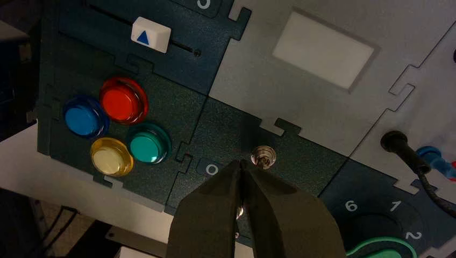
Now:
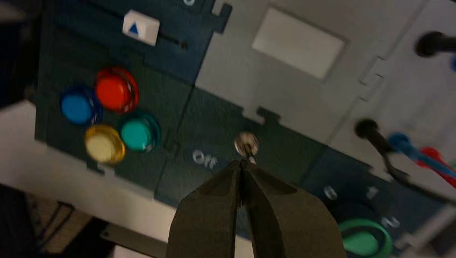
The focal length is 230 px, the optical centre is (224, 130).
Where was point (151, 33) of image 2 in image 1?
[162, 41]
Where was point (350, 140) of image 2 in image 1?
[375, 152]
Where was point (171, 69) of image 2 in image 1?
[183, 78]
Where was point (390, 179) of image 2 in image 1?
[415, 191]
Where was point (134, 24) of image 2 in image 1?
[143, 32]
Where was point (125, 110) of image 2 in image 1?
[133, 122]
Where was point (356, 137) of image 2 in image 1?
[382, 149]
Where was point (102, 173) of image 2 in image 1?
[110, 185]
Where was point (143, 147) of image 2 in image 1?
[153, 160]
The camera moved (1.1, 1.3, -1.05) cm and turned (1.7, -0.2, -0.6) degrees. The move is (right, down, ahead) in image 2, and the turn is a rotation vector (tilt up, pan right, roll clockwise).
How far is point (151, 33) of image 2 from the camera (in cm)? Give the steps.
Match in image 1: (162, 41)
Lens distortion: small
With the camera's turn undone = (162, 41) rotated by (-1.7, 0.2, 0.6) degrees = (164, 48)
Shift in y = 48 - 33 = 15 px
Pixels from centre = 48 - 130 = -82 px
Depth = (focal length · move down - pixels from centre · move ahead) / shift = (230 · 1.3 - (-82) · (-1.05)) / 15 = (299 - 86.1) / 15 = 212.9 / 15 = 14.2 cm
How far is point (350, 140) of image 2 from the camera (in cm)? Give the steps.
Match in image 1: (375, 152)
Lens distortion: small
With the camera's turn undone = (375, 152) rotated by (-1.7, 0.2, 0.6) degrees = (376, 161)
Shift in x = 376 - 350 = 26 px
Pixels from centre = 376 - 224 = 152 px
Depth = (focal length · move right - pixels from centre · move ahead) / shift = (230 · 1.1 - 152 · (-1.05)) / 26 = (253 - (-159.6)) / 26 = 412.6 / 26 = 15.9 cm
